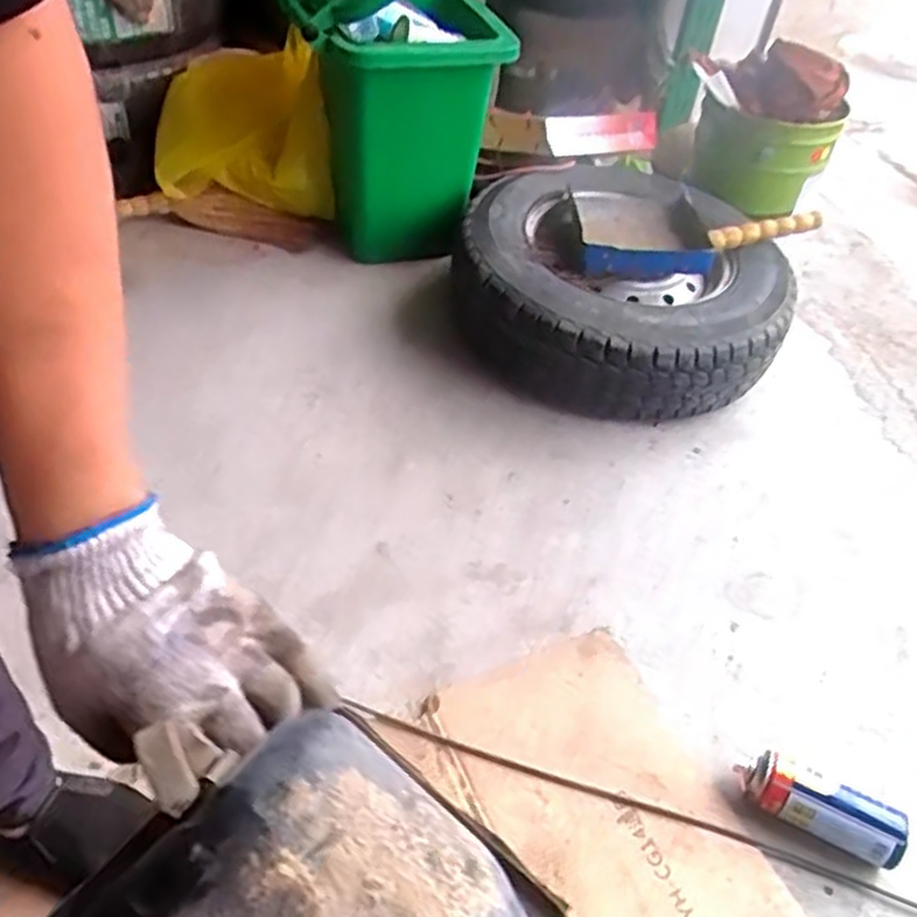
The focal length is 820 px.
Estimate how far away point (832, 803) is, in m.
0.889
